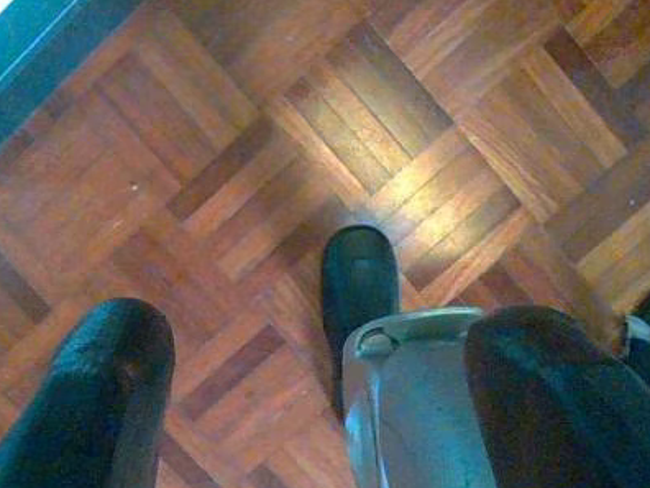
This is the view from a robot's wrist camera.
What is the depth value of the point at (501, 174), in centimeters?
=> 61.7 cm
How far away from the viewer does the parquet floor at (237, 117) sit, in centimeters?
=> 60.5 cm
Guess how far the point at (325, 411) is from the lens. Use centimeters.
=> 62.4 cm
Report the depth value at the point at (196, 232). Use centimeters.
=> 61.1 cm
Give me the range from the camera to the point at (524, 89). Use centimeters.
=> 61.2 cm
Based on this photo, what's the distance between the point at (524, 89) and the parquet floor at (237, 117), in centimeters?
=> 25.4 cm
